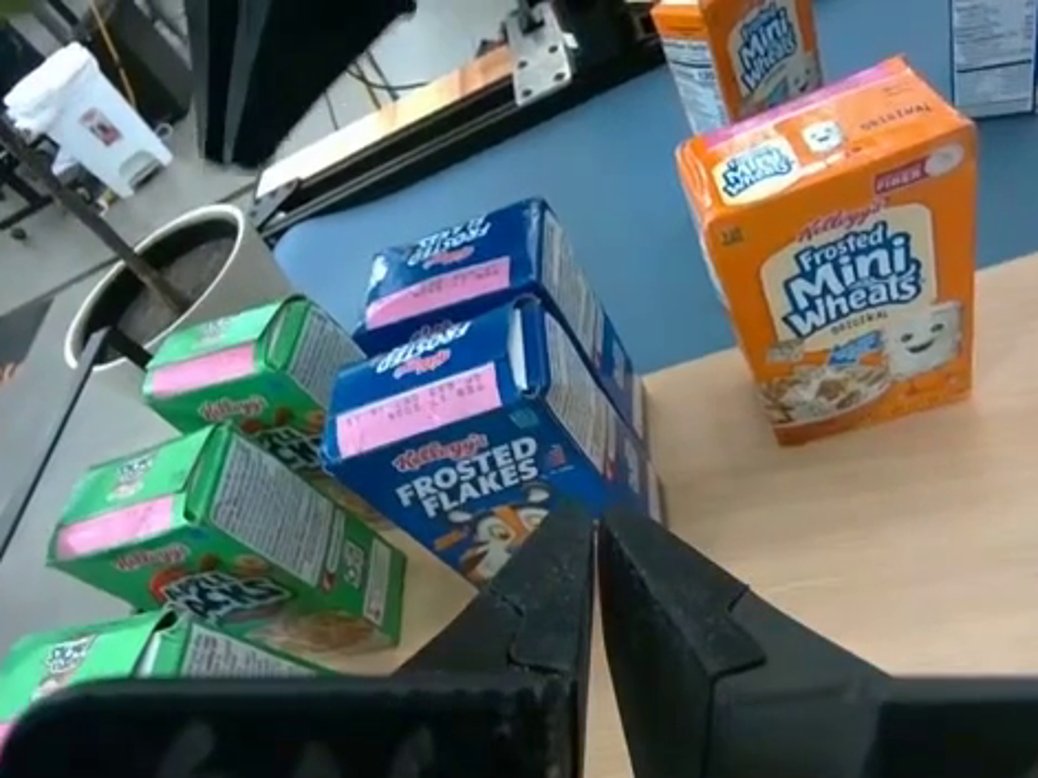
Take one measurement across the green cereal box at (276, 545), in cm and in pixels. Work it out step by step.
Real size ≈ 13.1 cm
Endpoints: (78, 485), (401, 583)
Size in pixels = sqrt((401 - 78)^2 + (583 - 485)^2) = 338 px
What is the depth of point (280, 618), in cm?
28.0
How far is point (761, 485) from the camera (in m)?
0.28
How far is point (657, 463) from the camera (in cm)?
30.4
